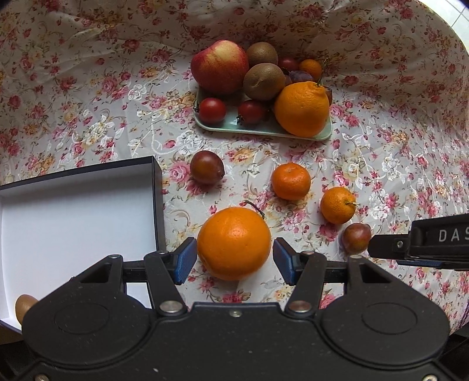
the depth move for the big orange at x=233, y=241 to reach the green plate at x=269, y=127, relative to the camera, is farther
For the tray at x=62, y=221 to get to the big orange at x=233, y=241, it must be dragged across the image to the right.
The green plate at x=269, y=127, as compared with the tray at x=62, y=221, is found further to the right in the image.
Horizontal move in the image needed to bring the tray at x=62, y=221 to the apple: right.
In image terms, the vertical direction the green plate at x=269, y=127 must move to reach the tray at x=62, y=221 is down.
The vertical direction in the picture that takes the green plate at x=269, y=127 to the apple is up.
